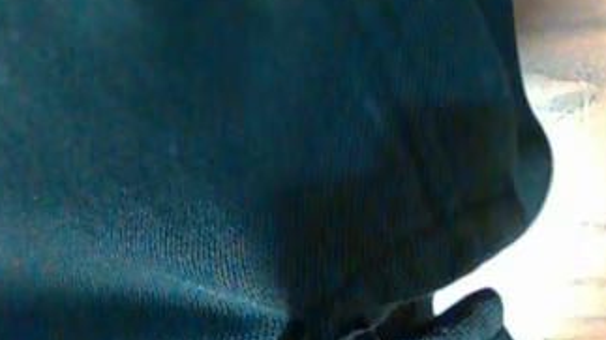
### What's the distance to point (543, 231) from the camera position?
That's 0.199 m.

### point (586, 154) or point (524, 312) nearer to camera
Pretty sure it's point (586, 154).

### From point (543, 231), how far is point (546, 55)?
roughly 0.061 m

### Work out how far point (546, 55) is from the camera's viewpoint.
Roughly 0.171 m from the viewpoint.

### distance camera point (569, 96)
Estimated at 0.175 m.

### Quick check: how far is point (524, 312) from point (586, 154)?
Estimated: 0.065 m.

